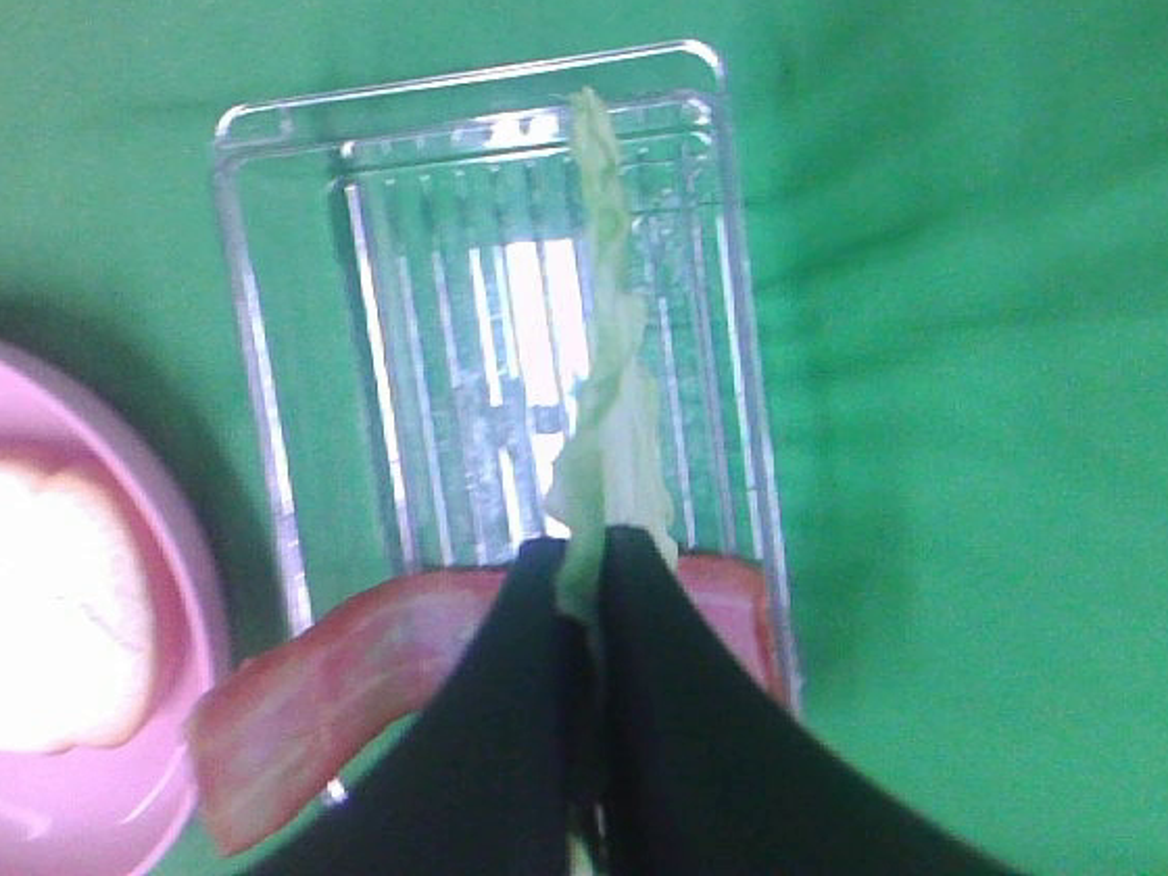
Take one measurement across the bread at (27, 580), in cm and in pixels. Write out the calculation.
True span ≈ 9.6 cm
Edges: (27, 455), (27, 751)
Apparent span = 751 - 455 = 296 px
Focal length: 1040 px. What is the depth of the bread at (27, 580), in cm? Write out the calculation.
Depth = focal length × true span / apparent span = 1040 × 9.6 / 296 = 33.7 cm
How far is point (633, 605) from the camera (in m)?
0.098
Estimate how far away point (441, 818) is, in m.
0.067
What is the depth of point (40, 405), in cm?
33.9
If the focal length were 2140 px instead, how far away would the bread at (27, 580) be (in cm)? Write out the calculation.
Depth = focal length × true span / apparent span = 2140 × 9.6 / 296 = 69.4 cm
